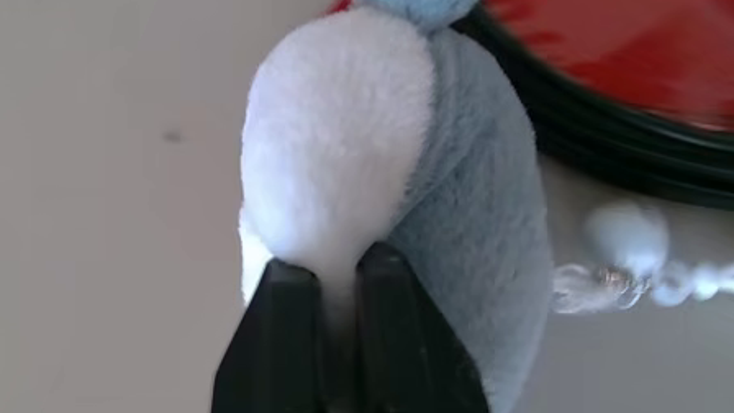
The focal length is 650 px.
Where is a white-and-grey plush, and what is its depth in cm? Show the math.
Pixel: (389, 131)
Endpoints: (243, 158), (536, 166)
Apparent size = sqrt((536 - 243)^2 + (166 - 158)^2) = 293 px
True size: about 5.8 cm
Depth = focal length * true size / apparent size = 650 * 5.8 / 293 = 12.9 cm
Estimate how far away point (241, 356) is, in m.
0.096
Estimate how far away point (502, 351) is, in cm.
11.8
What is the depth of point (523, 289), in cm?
11.9
